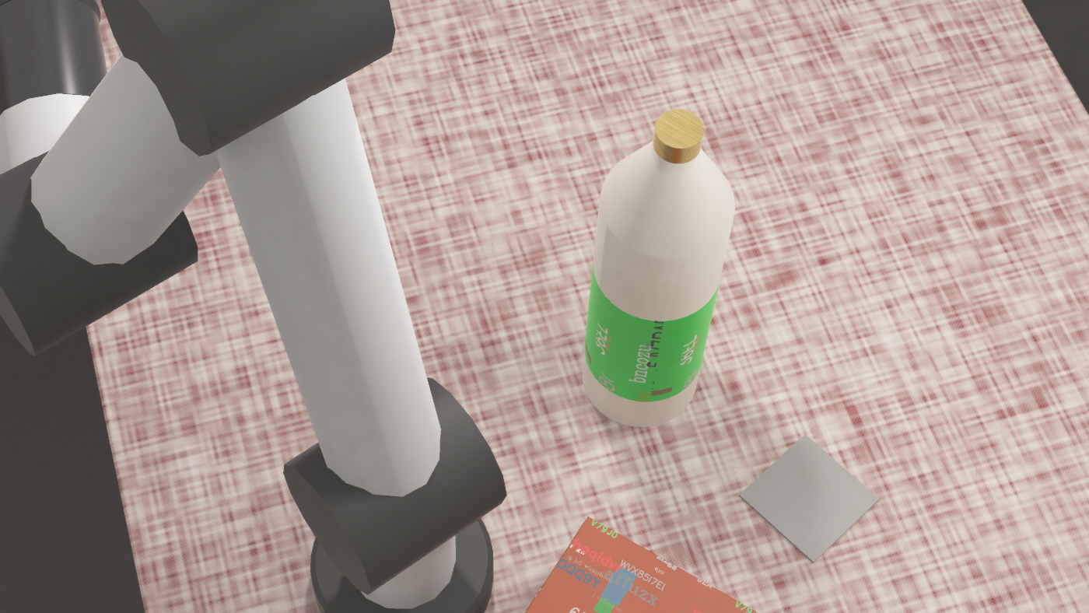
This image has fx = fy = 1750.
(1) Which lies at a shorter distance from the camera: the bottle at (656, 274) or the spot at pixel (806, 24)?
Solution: I'd say the bottle at (656, 274).
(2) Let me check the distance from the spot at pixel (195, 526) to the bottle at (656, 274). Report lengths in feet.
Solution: Roughly 1.3 ft in a straight line.
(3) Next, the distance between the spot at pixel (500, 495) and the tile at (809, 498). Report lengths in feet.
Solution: Around 0.9 ft.
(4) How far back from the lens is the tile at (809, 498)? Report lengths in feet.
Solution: It's 4.2 ft away.
